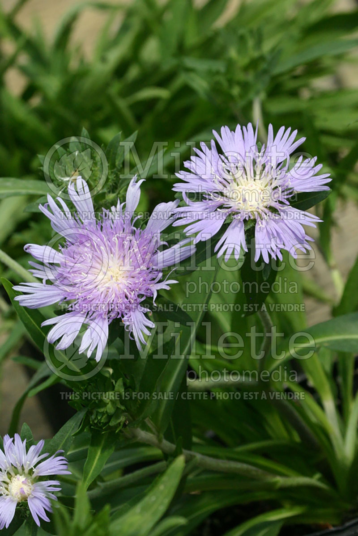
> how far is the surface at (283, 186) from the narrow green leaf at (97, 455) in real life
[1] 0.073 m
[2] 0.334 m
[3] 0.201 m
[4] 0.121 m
[4]
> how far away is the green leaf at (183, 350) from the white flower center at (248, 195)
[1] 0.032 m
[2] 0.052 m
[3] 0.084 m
[3]
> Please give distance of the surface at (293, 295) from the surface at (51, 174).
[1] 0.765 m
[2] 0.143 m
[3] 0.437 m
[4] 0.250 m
[2]
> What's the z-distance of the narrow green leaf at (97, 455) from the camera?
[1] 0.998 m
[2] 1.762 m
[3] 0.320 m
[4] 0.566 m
[3]
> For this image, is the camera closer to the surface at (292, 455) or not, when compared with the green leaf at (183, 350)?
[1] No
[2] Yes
[1]
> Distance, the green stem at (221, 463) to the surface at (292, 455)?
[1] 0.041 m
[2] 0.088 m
[2]
